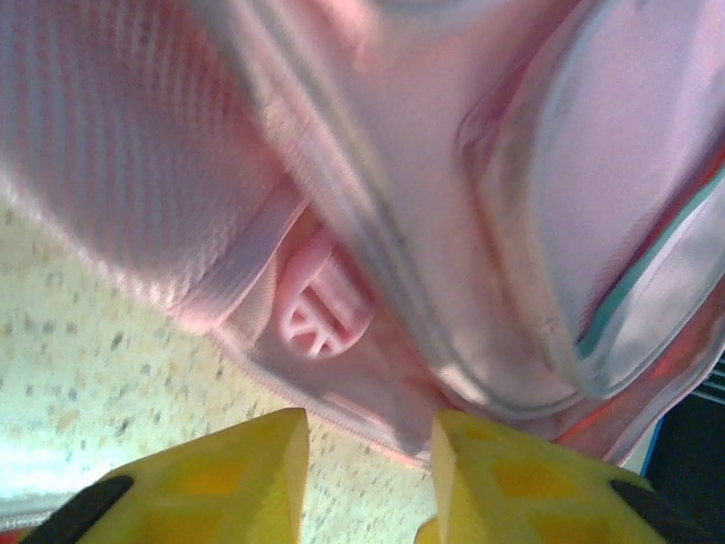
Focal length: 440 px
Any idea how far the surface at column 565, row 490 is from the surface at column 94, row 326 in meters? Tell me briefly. Roughly 0.120 m in a straight line.
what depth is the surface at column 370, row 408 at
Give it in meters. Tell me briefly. Close to 0.143 m.
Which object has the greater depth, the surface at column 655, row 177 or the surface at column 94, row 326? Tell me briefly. It would be the surface at column 655, row 177.
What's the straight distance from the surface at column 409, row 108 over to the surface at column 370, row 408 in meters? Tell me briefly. Roughly 0.092 m.
